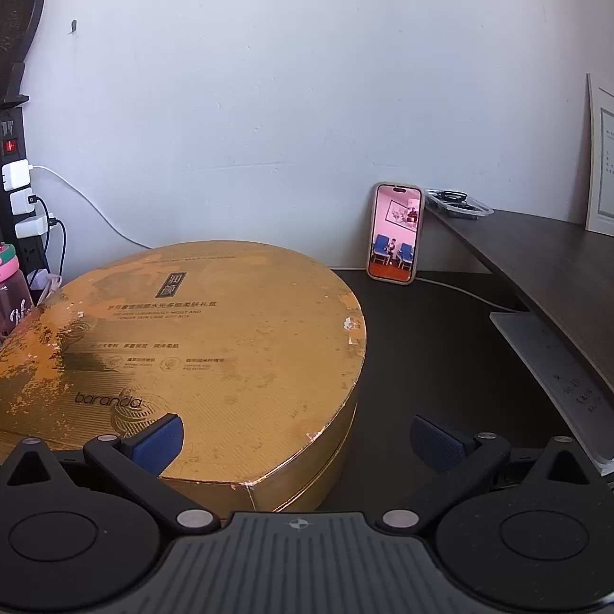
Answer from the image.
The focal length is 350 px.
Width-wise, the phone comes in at 7.7 cm.
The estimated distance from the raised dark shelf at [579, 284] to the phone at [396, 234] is 30.5 cm.
